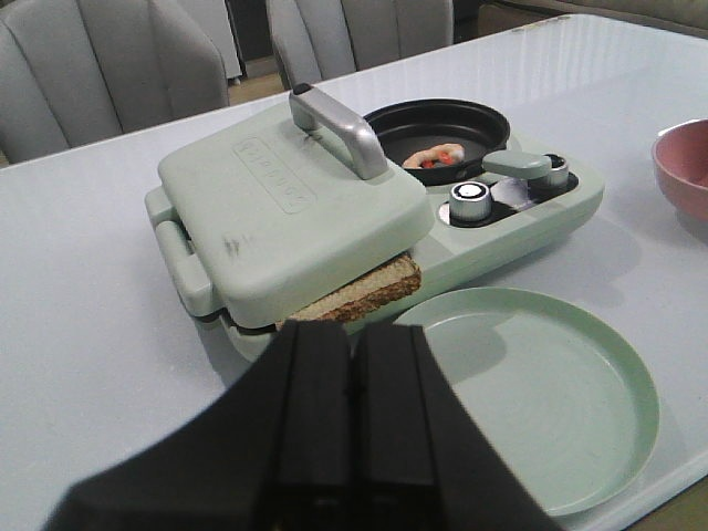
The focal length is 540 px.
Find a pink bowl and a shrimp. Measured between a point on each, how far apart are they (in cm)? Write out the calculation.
Pink bowl: pixel (679, 152), depth ≈ 55.2 cm
Shrimp: pixel (450, 154), depth ≈ 53.3 cm
Gap across the image ≈ 23.4 cm
Depth gap = 55.2 − 53.3 = 1.9 cm
Distance = √(gap across the image² + depth gap²) = √(23.4² + 1.9²) = 23.5 cm
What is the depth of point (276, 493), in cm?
7.1
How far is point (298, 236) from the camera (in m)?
0.377
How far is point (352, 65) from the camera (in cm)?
142.9
